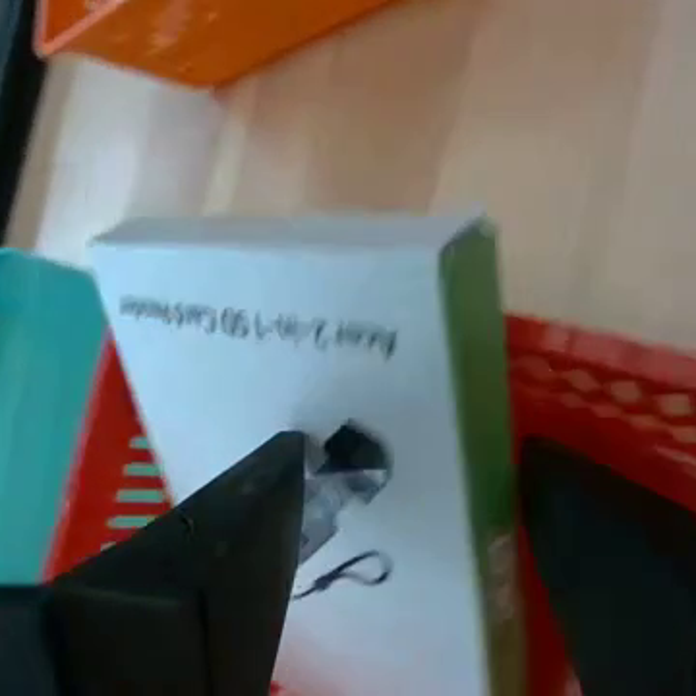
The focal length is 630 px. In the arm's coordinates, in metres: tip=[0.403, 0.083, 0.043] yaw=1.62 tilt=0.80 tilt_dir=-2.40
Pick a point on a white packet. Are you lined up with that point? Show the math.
White packet: at (292, 387)
Going straight down, the gripper lands at: (395, 463)
Offset right in the picture ≈ -0.009 m
Offset up in the picture ≈ 0.011 m
Picture right, in the arm's axes = (cos(yaw), sin(yaw)) = (cos(1.62), sin(1.62)) = (-0.049, 0.999)
Picture up, in the arm's axes = (-sin(yaw), cos(yaw)) = (-0.999, -0.049)
Move = offset right · picture right + offset up · picture up = -0.009 · (-0.049, 0.999) + 0.011 · (-0.999, -0.049) = (-0.011, -0.010) m
New position = tip + move = (0.403, 0.083) + (-0.011, -0.010) = (0.392, 0.073) m
Length of the move = √((-0.011)² + (-0.010)²) = 0.015 m
Lined up (within 0.02 m)? 0.015 < 0.02, so yes
